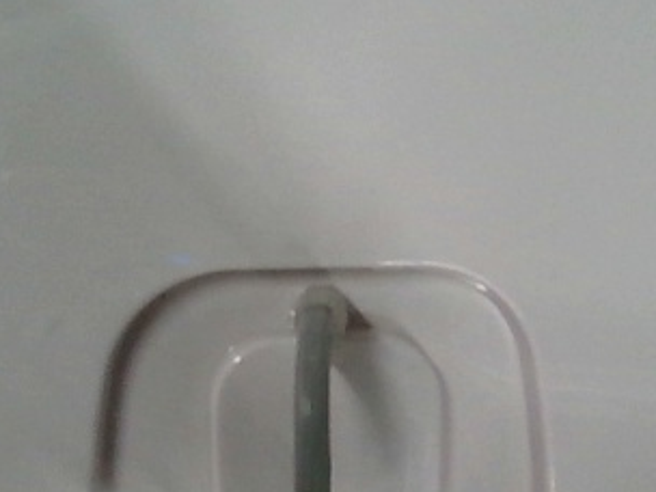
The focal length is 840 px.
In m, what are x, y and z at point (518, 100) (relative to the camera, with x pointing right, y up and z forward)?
(0.038, 0.029, 0.170)

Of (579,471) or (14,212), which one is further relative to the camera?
(579,471)

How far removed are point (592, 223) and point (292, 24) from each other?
7.3cm

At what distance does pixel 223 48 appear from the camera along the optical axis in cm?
16.0

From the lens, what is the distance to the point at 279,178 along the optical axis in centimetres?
16.3

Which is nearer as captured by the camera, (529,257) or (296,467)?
(296,467)

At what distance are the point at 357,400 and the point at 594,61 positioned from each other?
0.08 m

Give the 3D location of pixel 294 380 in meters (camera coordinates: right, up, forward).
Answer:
(-0.006, -0.026, 0.161)

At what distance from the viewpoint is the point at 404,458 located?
171mm

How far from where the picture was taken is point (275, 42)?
16.2 centimetres

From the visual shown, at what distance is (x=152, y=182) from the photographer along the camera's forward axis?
0.16 m

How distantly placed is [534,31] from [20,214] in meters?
0.10

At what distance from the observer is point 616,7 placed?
0.17 meters

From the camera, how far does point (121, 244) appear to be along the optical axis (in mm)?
159

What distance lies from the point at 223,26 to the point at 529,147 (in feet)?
0.21

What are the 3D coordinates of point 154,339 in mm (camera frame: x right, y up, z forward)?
(-33, -18, 162)

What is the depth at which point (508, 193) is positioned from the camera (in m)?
0.17

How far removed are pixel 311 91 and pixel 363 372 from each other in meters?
0.06

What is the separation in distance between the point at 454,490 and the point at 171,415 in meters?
0.06

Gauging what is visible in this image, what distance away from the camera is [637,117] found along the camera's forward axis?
6.89 inches
